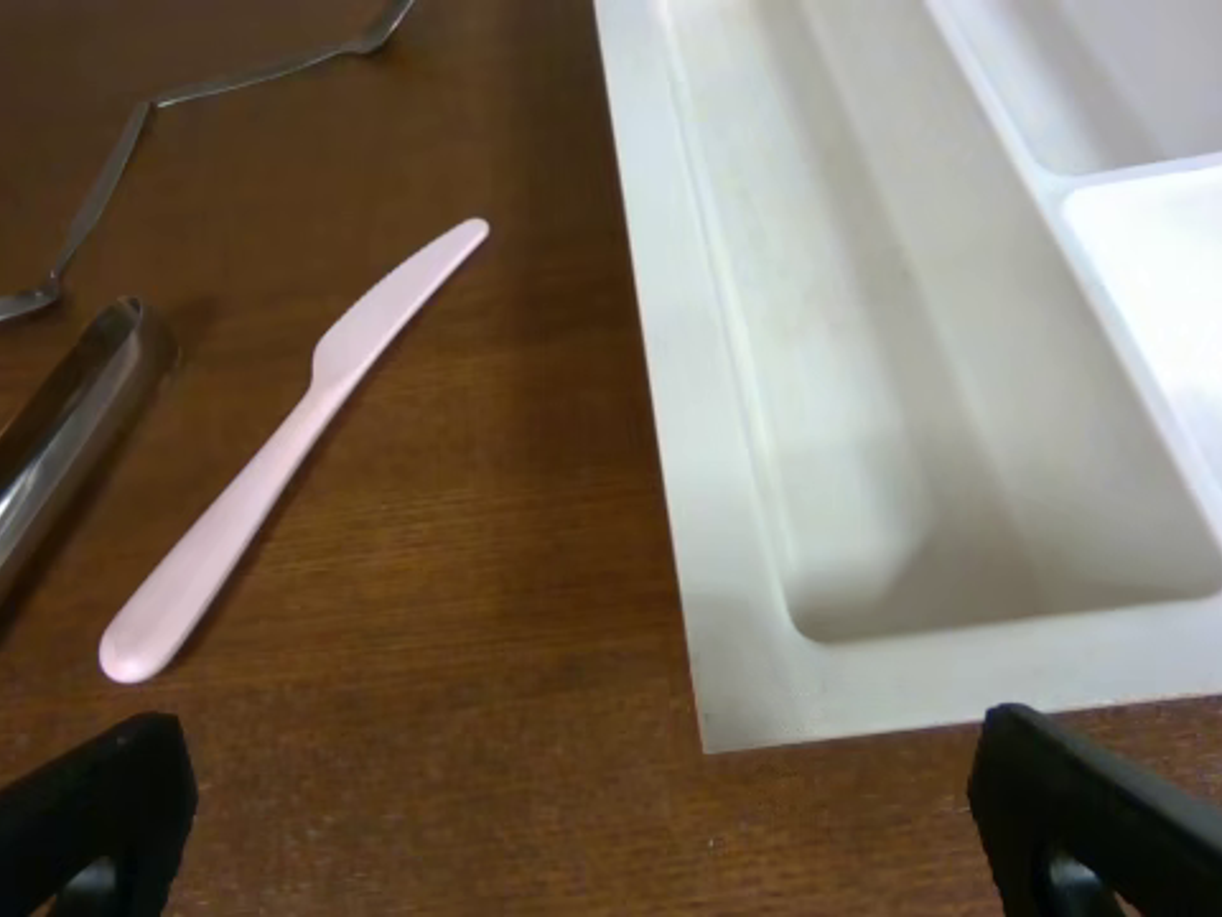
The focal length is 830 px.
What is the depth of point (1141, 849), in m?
0.068
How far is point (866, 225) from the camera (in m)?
0.253
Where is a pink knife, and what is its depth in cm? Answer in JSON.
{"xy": [164, 610], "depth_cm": 21.8}
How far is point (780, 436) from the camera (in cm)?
21.9
